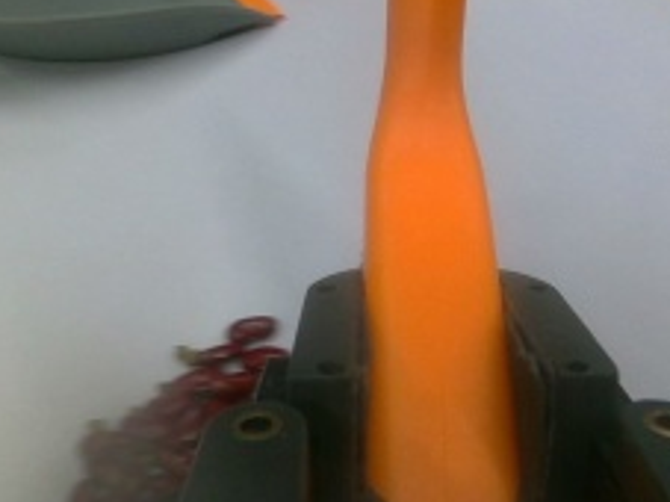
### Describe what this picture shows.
Dark gripper fingers are on either side of a smooth orange handle-like object above a pale surface, with a pile of small dark red items at the lower left and part of a grey object with an orange tip at the upper left.

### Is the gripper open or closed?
The gripper's fingers appear to be closed around an orange object.

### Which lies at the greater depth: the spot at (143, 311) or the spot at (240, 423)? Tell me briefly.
Farther: the spot at (143, 311)

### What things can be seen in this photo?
Gripper fingers, an orange handle-like object, a grey object with an orange tip, small dark red items, a pale surface

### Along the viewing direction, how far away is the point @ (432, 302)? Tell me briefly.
Approximately 3.2 inches.

